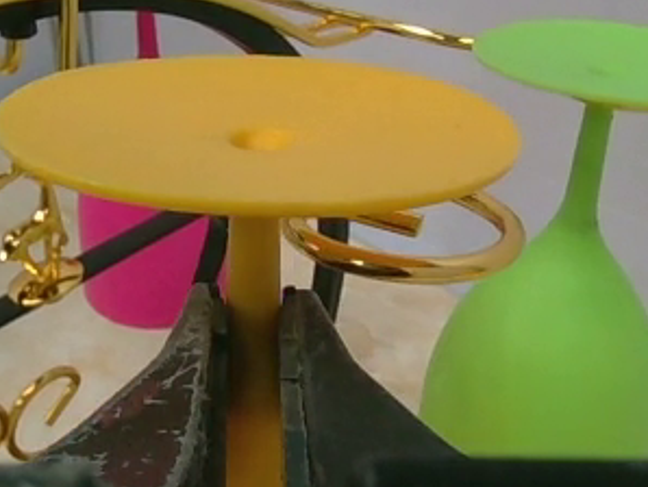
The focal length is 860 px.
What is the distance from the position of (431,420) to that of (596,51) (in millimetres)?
131

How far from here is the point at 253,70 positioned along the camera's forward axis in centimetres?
15.0

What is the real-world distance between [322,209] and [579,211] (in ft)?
0.564

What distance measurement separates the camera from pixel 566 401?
257 mm

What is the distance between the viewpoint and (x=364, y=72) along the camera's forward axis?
15.0cm

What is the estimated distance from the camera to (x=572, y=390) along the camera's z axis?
25.6 cm

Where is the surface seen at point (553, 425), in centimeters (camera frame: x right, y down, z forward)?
(6.8, 5.4, 25.9)

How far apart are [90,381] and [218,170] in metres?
0.417

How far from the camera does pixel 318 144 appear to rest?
0.121m

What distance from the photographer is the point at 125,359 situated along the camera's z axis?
517 mm

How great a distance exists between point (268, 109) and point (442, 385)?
175 mm

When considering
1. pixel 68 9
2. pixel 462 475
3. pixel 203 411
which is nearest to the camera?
pixel 462 475

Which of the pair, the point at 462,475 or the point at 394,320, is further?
the point at 394,320

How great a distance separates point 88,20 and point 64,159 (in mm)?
802

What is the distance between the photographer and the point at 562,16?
0.474 m

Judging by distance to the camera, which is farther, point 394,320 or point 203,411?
point 394,320

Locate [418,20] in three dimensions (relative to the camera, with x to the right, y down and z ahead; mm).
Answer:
(61, -145, 549)

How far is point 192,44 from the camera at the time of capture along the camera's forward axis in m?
0.748

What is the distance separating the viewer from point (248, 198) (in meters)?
0.104

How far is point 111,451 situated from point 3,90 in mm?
857

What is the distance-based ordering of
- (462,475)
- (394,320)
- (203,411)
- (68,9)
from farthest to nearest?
(394,320) > (68,9) > (203,411) > (462,475)

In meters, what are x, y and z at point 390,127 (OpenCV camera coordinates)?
(0.010, -0.017, 0.127)

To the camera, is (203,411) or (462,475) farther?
(203,411)
